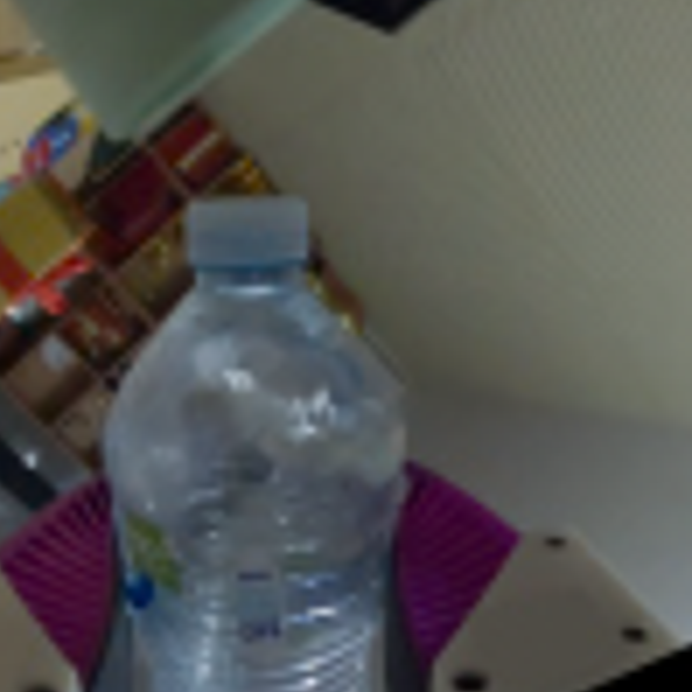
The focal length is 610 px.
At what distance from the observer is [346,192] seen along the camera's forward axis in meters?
2.920

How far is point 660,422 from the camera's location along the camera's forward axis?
244.9 centimetres

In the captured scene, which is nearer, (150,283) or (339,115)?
(339,115)

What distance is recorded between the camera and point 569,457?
8.966 ft

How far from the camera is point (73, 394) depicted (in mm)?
3132

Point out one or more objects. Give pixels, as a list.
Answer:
- clear plastic water bottle (248,492)

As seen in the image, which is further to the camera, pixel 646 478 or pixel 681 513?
pixel 646 478

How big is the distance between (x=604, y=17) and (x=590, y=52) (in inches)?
4.99

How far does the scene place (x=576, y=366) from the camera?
262.3cm

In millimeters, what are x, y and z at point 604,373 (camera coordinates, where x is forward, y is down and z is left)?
(2509, 166, -1132)

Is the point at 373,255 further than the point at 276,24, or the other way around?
the point at 373,255

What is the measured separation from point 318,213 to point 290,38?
1.179 meters

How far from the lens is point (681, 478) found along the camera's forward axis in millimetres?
2170

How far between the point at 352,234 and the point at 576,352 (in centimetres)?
133.6

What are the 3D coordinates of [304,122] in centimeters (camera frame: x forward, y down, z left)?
(266.4, -101.8, 18.0)

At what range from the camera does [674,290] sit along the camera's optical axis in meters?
1.851

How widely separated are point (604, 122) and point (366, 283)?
2.084 meters

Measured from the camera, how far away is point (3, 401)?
10.149 ft
